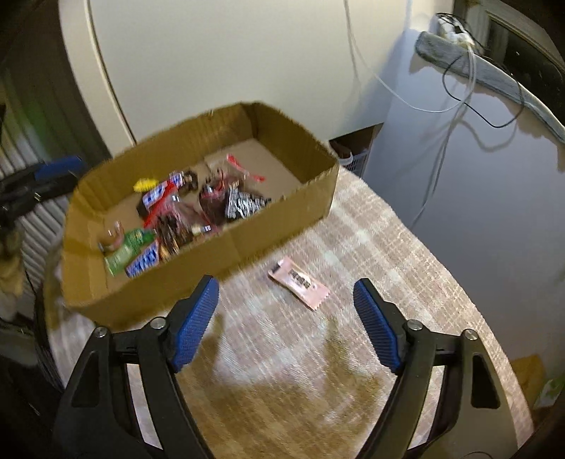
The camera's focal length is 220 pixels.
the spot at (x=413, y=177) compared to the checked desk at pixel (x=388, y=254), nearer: The checked desk at pixel (x=388, y=254).
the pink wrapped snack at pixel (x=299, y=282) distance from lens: 17 cm.
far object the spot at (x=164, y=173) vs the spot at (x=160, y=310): The spot at (x=164, y=173).
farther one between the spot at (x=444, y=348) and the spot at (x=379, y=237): The spot at (x=379, y=237).
